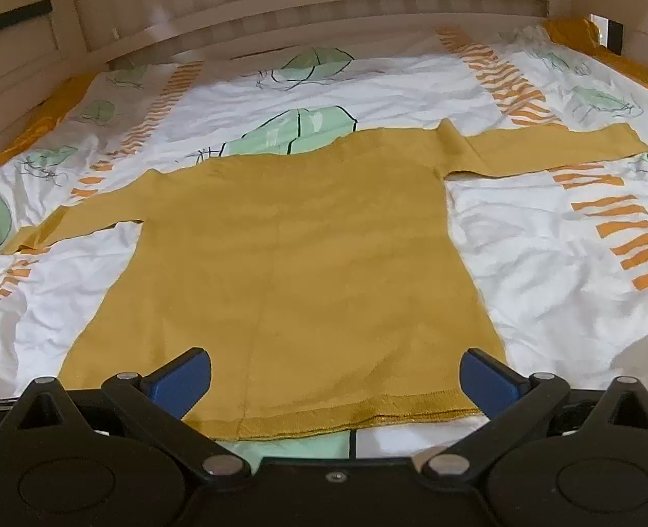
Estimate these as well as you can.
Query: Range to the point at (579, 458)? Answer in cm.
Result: 4.9
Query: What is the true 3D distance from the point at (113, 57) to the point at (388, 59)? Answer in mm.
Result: 1079
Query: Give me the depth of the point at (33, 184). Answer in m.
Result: 0.670
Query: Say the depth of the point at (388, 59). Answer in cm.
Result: 91.8
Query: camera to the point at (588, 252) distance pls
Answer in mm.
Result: 315
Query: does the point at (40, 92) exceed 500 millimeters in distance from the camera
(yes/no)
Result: yes
